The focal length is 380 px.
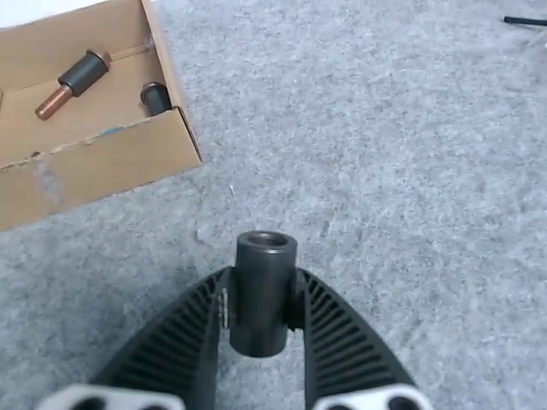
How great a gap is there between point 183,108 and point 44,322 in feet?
0.449

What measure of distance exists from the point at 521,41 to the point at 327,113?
0.526ft

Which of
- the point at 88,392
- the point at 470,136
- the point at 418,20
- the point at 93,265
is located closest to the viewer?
the point at 88,392

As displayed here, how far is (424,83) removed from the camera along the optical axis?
27.5 centimetres

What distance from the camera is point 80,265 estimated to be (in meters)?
0.221

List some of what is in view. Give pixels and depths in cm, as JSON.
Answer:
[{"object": "dark sleeve", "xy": [261, 317], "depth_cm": 11.5}]

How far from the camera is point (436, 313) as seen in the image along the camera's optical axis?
18.3cm

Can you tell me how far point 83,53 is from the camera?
0.318 meters

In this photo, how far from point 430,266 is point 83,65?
0.292m

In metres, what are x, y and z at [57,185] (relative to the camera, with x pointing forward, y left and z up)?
(0.227, 0.132, 0.012)

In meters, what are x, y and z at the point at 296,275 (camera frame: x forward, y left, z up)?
(0.120, -0.004, -0.022)

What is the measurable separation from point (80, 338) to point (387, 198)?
0.591 ft

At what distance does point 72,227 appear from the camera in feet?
0.780

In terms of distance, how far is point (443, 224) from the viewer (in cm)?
21.0

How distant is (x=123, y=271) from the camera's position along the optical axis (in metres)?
0.216

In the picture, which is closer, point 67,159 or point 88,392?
point 88,392

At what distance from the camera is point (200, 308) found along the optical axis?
99 mm

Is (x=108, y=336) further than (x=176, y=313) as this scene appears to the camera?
Yes
